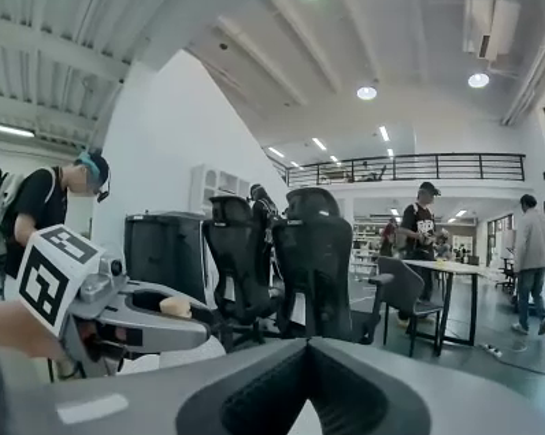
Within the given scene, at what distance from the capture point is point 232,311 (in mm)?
1277

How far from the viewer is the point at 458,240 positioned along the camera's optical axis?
4915mm

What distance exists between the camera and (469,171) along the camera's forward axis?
3858mm

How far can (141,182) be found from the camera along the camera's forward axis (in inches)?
80.26

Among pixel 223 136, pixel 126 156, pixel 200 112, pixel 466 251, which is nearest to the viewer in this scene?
pixel 126 156

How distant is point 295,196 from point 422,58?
228.24 inches

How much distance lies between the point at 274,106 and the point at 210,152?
4742mm

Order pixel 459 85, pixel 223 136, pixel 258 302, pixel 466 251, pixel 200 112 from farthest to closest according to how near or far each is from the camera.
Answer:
pixel 466 251, pixel 459 85, pixel 223 136, pixel 200 112, pixel 258 302

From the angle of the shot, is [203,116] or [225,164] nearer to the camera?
[203,116]

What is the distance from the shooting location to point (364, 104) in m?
5.449

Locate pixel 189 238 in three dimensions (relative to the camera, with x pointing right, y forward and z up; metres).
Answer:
(-0.605, 1.491, -0.146)

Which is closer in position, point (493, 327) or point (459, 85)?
point (493, 327)

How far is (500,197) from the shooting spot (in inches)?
128.30

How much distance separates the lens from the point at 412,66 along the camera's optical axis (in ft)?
13.126

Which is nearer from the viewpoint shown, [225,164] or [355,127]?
[225,164]

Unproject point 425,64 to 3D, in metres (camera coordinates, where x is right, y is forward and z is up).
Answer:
(3.609, 3.764, 4.013)

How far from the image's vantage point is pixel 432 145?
455.3cm

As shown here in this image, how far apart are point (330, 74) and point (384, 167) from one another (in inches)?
120.64

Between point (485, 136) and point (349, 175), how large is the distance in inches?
158.80

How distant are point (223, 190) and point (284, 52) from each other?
4.421 metres

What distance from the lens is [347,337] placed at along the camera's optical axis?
0.816 metres

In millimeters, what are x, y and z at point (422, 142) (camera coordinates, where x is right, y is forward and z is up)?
(4069, 4732, 2207)

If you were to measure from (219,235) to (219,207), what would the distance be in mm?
188
